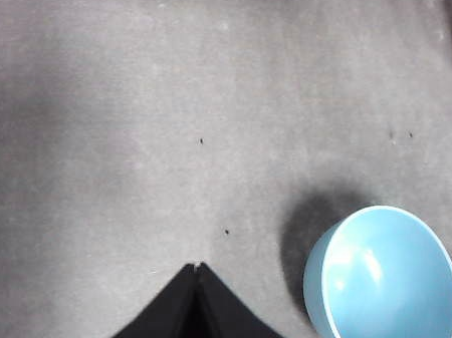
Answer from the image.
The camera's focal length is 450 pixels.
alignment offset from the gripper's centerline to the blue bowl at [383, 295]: 15.1cm to the right, 14.2cm down.
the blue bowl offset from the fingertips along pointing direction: 21.1cm.
